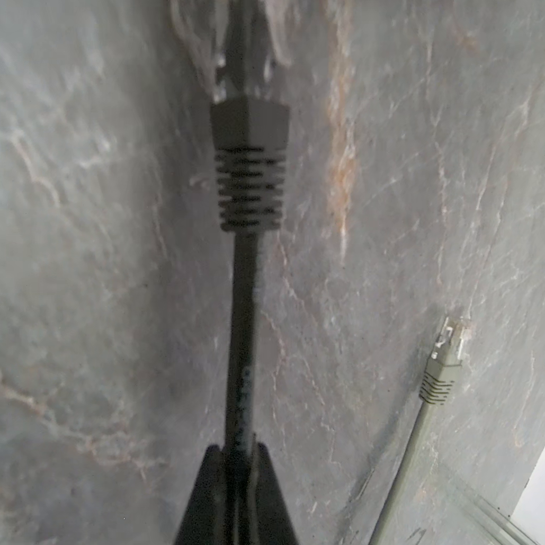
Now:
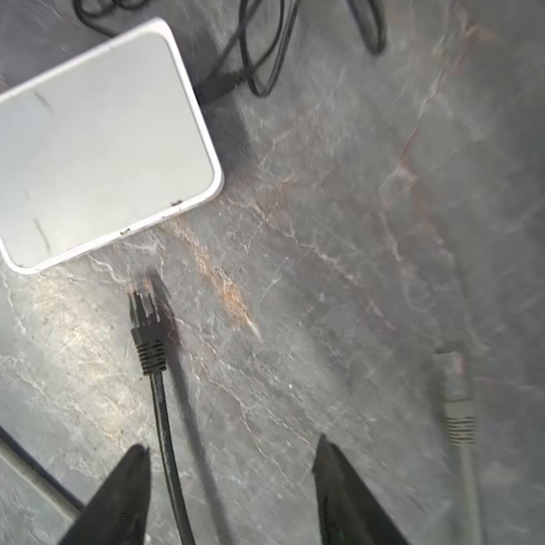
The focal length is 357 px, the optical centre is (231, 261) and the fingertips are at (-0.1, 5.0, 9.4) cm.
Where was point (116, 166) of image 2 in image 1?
out of view
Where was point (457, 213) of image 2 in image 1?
[521, 180]
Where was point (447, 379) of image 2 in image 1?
[458, 344]
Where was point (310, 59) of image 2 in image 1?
out of view
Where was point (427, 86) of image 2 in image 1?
out of view
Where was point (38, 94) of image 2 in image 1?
out of view
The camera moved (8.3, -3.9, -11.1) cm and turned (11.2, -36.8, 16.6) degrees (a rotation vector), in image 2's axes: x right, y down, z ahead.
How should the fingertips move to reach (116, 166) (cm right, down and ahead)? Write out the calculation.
Match in image 1: out of view, so can't triangulate
Depth ≈ 15.4 cm
Right of the camera ≈ -5.0 cm
Down from the camera ≈ -3.8 cm
Offset = (right, down, depth) - fingertips = (-5.0, -3.8, 15.4) - (-0.1, 5.0, 9.4) = (-4.9, -8.8, 6.0) cm
Between the fingers? no
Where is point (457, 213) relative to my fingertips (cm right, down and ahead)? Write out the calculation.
Match in image 1: (521, 180)
Lens distortion: small
With the camera's turn undone = (521, 180) rotated by (-11.2, 36.8, -16.6) degrees = (1315, -93)
Shift in x = 1315 - 457 = 858 px
Pixels from centre = 1315 - 231 = 1084 px
Depth = (focal length × move right - pixels from centre × move ahead) / shift = (357 × 8.3 - 1084 × (-11.1)) / 858 = (2963.1 - (-12032.4)) / 858 = 14995.5 / 858 = 17.5 cm
Right of the camera ≈ 11.0 cm
Down from the camera ≈ -2.2 cm
Offset = (right, down, depth) - fingertips = (11.0, -2.2, 17.5) - (-0.1, 5.0, 9.4) = (11.1, -7.2, 8.1) cm
Between the fingers? no
